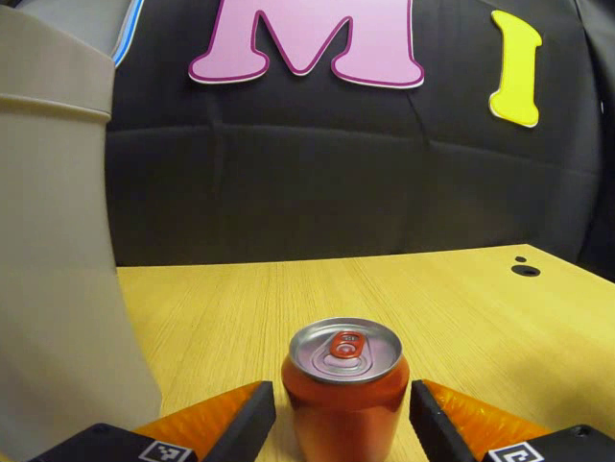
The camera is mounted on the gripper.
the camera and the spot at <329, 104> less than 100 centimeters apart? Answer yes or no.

yes

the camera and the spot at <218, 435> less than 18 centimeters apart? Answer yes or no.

yes

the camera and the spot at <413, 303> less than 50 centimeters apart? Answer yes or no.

yes

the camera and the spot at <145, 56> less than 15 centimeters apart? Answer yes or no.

no

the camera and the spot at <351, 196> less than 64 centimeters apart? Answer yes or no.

yes

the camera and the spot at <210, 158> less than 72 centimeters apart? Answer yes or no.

yes

